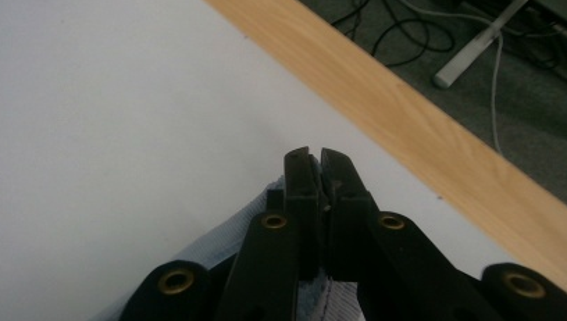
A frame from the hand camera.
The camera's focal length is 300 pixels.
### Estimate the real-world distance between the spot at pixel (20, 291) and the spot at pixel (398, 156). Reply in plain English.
Roughly 25.9cm.

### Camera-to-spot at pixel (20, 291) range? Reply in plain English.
It's roughly 15.1cm from the lens.

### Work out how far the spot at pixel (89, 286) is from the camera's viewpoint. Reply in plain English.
Looks like 15.6cm.

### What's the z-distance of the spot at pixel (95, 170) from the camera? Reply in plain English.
18.4cm or so.

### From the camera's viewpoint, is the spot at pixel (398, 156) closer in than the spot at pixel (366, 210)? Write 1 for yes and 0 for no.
0

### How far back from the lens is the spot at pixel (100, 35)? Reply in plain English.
Maybe 23.0cm.

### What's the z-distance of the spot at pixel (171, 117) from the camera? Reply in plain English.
It's about 20.9cm away.

